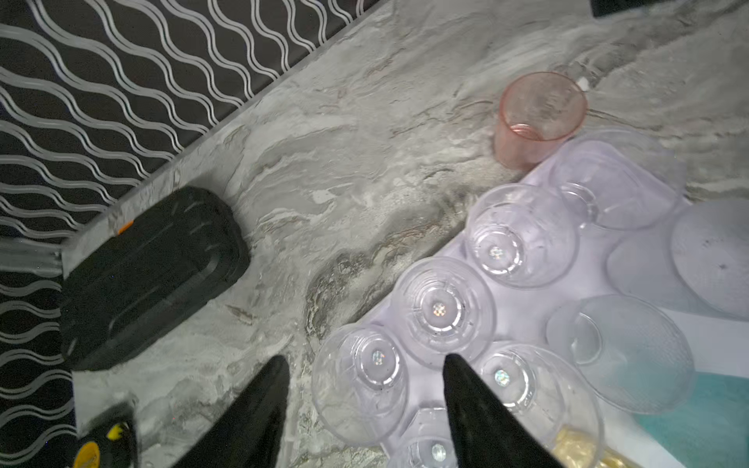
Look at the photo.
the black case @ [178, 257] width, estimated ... 14.2 cm
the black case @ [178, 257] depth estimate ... 32.4 cm
